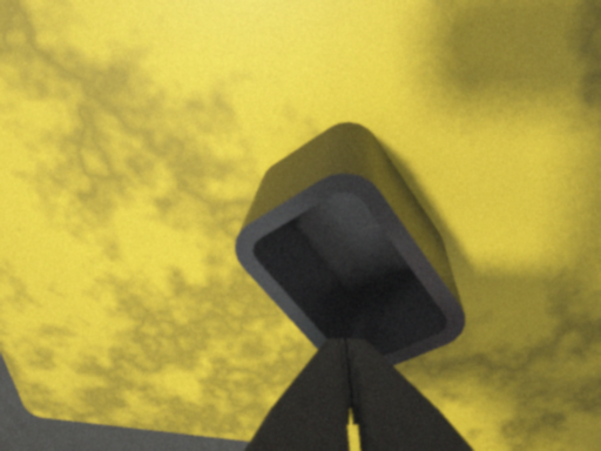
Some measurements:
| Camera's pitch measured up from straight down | 31° |
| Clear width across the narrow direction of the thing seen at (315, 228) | 1.5 in |
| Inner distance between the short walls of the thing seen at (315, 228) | 2.4 in |
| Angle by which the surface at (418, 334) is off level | 89° |
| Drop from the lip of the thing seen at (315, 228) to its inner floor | 1.6 in |
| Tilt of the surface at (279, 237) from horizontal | 90° |
